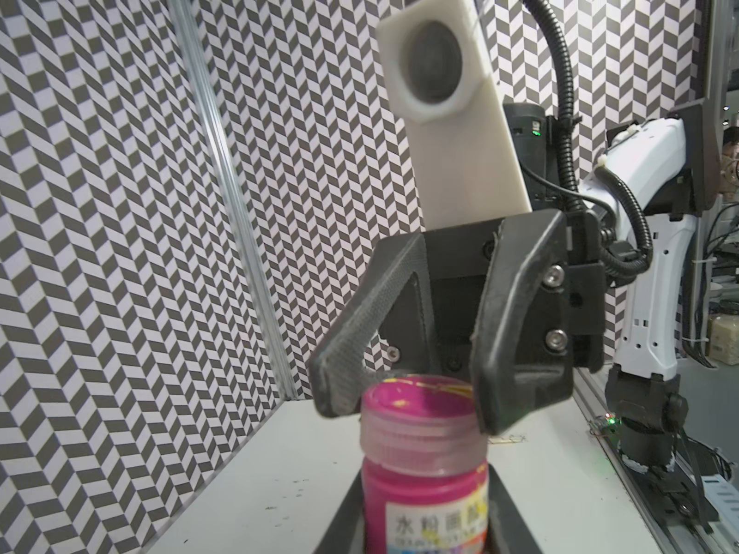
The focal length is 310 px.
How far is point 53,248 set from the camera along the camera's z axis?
0.465 m

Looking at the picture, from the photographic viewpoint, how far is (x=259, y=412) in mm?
763

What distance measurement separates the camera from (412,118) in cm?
12.7

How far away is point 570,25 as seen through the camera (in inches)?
21.13

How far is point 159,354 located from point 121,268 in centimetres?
14.1

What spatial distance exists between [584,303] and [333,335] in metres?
0.096

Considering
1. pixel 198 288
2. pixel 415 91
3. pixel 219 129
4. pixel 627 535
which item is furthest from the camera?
pixel 219 129

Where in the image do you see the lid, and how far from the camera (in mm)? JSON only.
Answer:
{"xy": [414, 400], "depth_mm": 71}

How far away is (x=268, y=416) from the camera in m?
0.780

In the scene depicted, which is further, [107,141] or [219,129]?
[219,129]

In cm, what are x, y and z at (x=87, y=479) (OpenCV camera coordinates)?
(-37.4, 25.5, 45.1)

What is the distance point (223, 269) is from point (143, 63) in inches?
14.23

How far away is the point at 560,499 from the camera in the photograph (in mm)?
375

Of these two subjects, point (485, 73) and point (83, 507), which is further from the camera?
point (83, 507)

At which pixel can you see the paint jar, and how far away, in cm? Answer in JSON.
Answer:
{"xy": [425, 489], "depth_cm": 6.2}

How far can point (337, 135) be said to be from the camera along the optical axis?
0.702m

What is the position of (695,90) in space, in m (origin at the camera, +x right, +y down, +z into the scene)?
(0.579, -0.315, 0.499)

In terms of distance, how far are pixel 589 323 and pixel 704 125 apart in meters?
0.369

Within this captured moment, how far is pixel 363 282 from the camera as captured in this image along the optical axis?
0.358 ft
